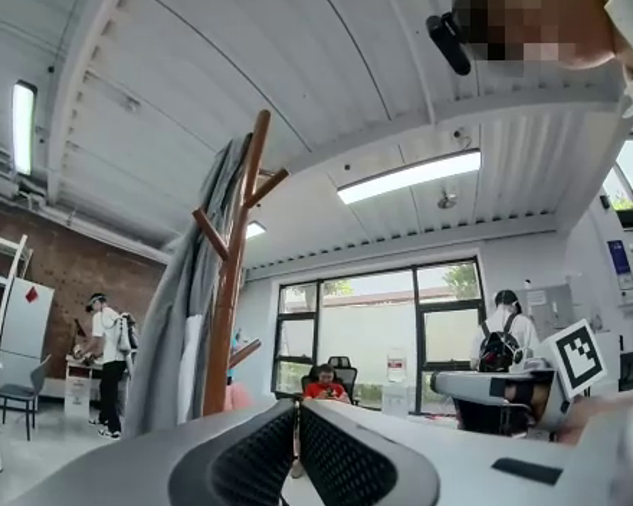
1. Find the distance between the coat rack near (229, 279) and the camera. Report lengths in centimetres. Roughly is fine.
It's about 32 cm away.
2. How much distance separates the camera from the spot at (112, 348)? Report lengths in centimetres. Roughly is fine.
The camera is 152 cm from the spot at (112, 348).
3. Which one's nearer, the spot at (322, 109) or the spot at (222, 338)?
The spot at (222, 338) is the nearer one.
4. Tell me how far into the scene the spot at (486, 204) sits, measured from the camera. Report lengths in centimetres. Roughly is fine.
Maybe 242 cm.
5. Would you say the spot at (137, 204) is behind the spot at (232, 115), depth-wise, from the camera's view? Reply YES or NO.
YES
